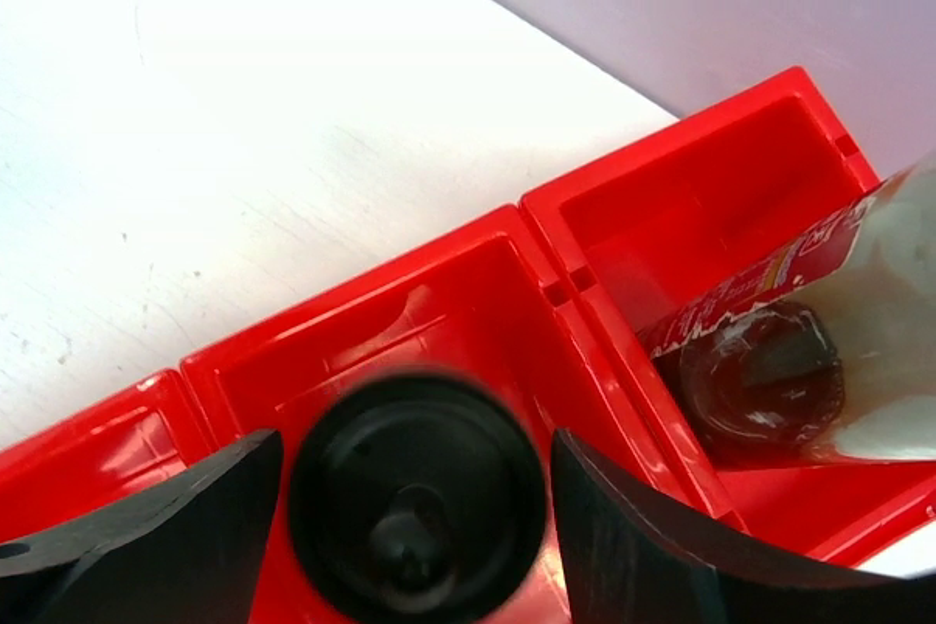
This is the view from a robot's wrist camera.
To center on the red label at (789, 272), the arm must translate right.
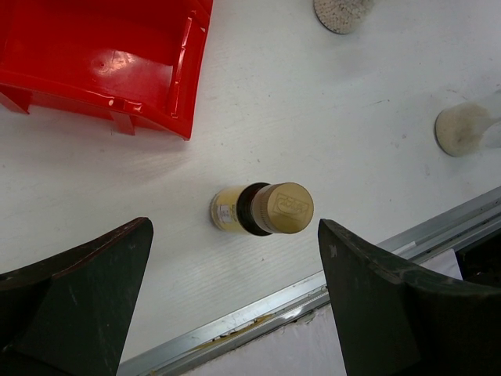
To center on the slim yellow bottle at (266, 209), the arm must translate right.
